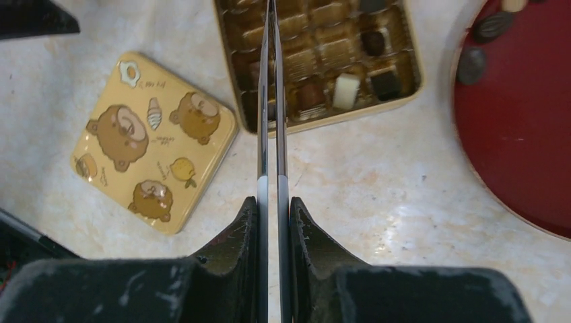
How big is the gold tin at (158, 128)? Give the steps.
Actual size ≈ 17.9 cm
Edge pixels: (116, 201), (186, 83)
Apparent size = √((186 − 116)² + (201 − 83)²) = 137 px
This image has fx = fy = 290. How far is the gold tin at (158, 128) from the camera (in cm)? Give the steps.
Distance = focal length × actual size ÷ apparent size = 290 × 17.9 ÷ 137 = 37.9 cm
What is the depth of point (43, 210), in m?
0.417
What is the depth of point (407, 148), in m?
0.323
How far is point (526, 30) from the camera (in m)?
0.292
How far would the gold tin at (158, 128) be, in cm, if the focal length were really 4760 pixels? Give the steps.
Distance = focal length × actual size ÷ apparent size = 4760 × 17.9 ÷ 137 = 621.9 cm
